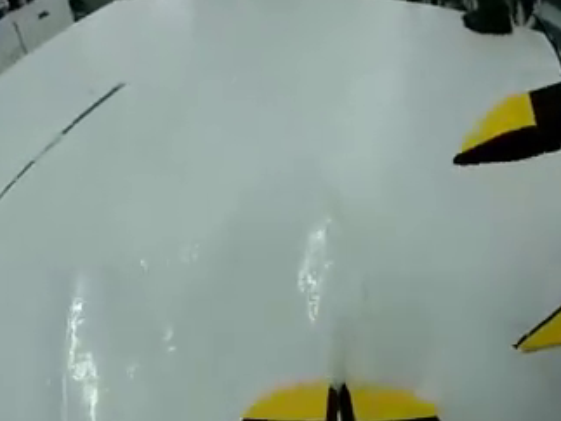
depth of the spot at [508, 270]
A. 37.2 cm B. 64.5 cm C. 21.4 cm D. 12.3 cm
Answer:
C
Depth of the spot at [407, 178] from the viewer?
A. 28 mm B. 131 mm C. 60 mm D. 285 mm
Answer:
D
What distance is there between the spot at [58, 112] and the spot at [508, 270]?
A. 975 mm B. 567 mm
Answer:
B
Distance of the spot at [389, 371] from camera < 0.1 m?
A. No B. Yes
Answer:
A
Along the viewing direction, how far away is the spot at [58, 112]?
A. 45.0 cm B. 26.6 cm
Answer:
A
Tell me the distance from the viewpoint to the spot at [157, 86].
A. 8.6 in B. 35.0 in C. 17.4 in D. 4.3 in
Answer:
C
